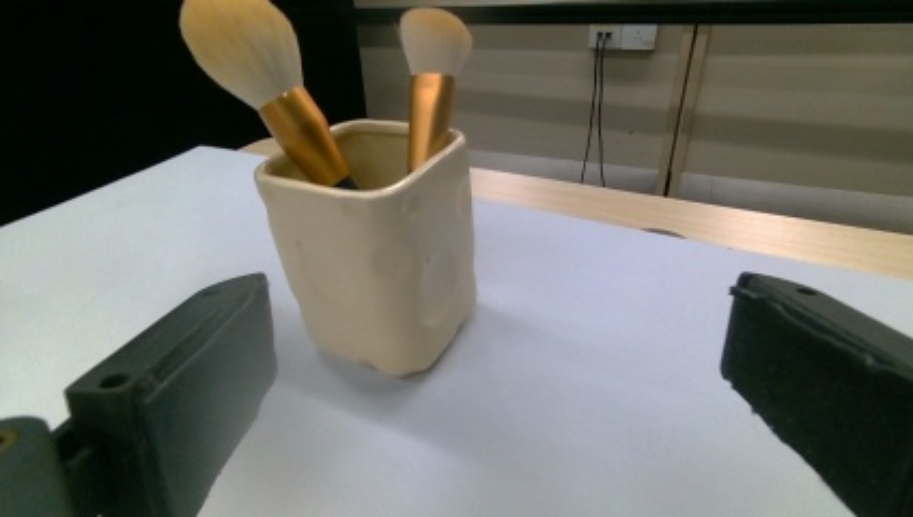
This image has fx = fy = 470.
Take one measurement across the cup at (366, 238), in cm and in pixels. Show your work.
Actual size ≈ 13.5 cm
Endpoints: (357, 121), (378, 370)
Size in pixels = √((378 - 357)² + (370 - 121)²) = 250 px
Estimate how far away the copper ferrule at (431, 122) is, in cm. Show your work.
Actual size ≈ 1.9 cm
Endpoints: (409, 122), (448, 123)
Size in pixels = √((448 - 409)² + (123 - 122)²) = 39 px
Depth = focal length × actual size / size in pixels = 470 × 1.9 / 39 = 22.9 cm
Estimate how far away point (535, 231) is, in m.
0.35
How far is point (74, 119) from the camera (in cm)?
89.8
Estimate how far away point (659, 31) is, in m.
1.21
